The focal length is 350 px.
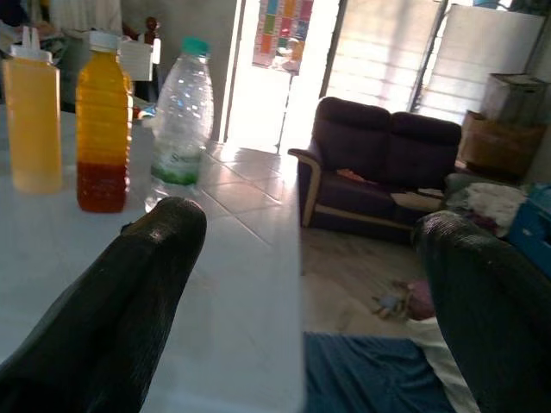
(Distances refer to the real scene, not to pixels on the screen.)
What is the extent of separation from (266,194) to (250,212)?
3.79 inches

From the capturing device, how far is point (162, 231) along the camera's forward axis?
7.7 centimetres

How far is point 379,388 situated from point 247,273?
72.6 centimetres

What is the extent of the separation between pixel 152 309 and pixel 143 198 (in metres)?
0.42

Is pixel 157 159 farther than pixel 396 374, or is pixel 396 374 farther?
pixel 396 374

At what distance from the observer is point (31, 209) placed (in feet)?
1.25

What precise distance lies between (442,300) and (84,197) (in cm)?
40.4

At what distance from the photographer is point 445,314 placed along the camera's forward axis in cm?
8.4

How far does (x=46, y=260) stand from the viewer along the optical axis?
0.30 m

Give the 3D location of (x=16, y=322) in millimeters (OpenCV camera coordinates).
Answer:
(-171, 77, 232)

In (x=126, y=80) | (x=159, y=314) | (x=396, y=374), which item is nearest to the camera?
(x=159, y=314)

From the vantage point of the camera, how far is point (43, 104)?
1.310ft

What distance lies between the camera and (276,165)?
30.77 inches

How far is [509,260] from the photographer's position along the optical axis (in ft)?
0.23

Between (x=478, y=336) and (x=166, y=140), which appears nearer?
(x=478, y=336)

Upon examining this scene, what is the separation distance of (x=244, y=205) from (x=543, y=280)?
0.45 m

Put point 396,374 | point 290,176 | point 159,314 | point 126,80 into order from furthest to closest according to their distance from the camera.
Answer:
1. point 396,374
2. point 290,176
3. point 126,80
4. point 159,314

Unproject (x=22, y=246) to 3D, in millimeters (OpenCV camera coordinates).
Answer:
(-227, 36, 313)

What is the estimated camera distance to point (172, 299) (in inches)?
3.12

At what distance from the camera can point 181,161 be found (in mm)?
398

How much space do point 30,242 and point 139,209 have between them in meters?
0.12

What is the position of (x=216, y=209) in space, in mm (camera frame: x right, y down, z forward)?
(-79, 4, 471)

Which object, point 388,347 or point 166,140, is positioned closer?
point 166,140
